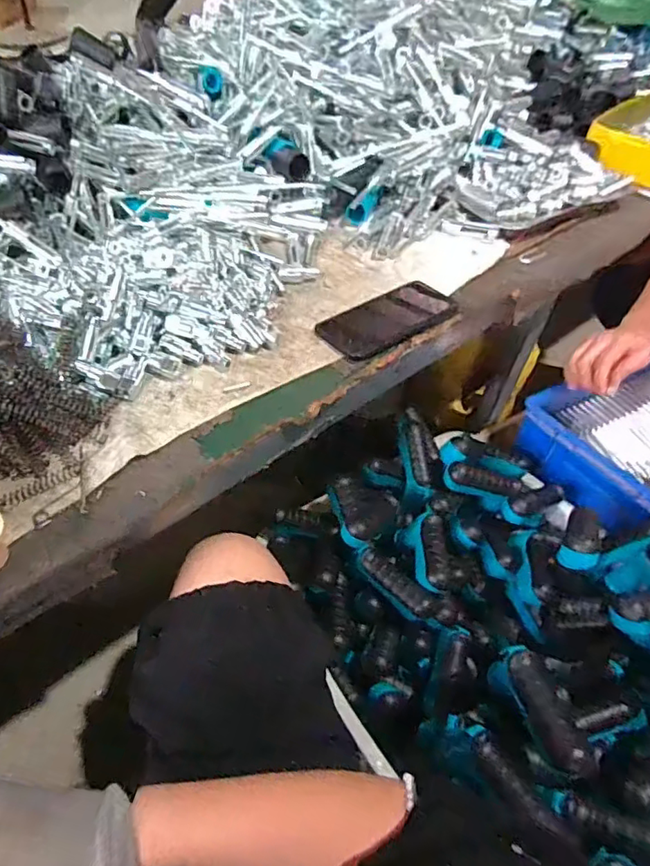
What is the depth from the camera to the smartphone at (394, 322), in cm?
63.9
